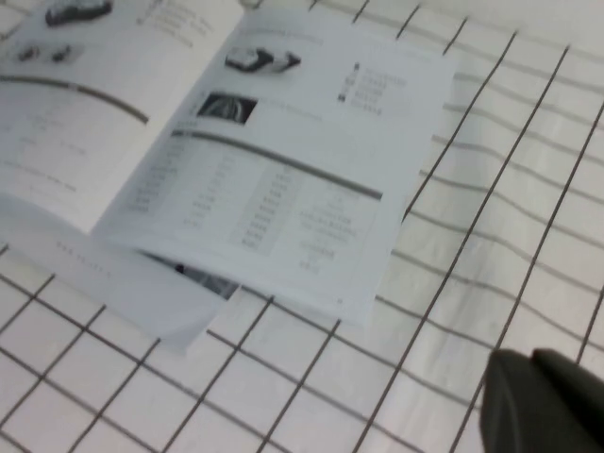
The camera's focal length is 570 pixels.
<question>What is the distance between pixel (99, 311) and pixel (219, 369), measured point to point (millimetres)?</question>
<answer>Straight line: 95 millimetres.</answer>
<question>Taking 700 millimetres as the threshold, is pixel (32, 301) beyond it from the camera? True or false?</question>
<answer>False.</answer>
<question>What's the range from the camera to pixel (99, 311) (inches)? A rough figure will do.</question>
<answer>It's 15 inches away.</answer>
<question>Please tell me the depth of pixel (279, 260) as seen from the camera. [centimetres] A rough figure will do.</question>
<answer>Depth: 40 centimetres.</answer>
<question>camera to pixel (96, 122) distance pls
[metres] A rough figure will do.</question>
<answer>0.46 metres, roughly.</answer>
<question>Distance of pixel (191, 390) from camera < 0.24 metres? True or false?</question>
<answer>False.</answer>
